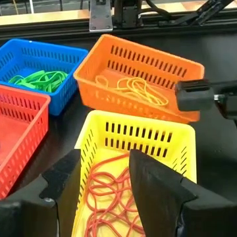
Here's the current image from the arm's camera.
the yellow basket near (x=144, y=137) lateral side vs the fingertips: right
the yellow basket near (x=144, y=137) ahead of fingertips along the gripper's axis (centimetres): 12.9
